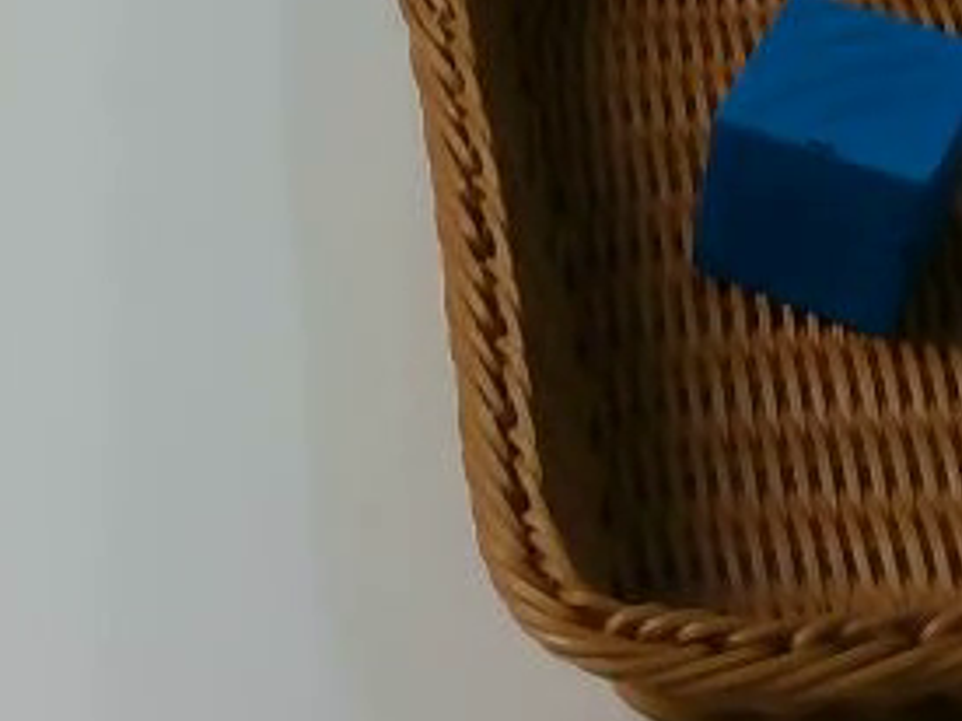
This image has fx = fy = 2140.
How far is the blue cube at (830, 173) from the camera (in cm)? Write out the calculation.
Real size ~ 7.1 cm
Edge pixels: (791, 305), (878, 14)
Size in pixels = sqrt((878 - 791)**2 + (305 - 14)**2) = 304 px
Depth = focal length * real size / size in pixels = 2140 * 7.1 / 304 = 50.0 cm
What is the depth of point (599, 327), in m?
0.524
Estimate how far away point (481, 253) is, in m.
0.472
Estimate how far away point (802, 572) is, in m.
0.474
